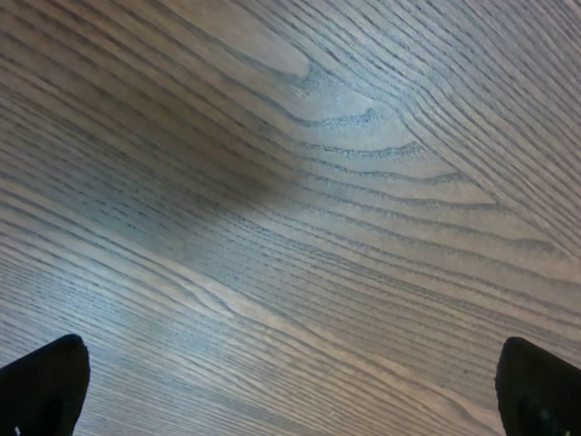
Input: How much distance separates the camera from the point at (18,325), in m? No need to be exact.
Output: Approx. 0.21 m
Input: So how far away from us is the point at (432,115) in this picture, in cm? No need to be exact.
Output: Approx. 20 cm
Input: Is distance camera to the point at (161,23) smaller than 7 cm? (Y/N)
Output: N
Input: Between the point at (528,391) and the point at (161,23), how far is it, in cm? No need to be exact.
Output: Approx. 18 cm
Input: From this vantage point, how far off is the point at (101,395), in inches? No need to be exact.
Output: Approx. 9 in
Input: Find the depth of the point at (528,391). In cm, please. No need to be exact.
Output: Approx. 8 cm
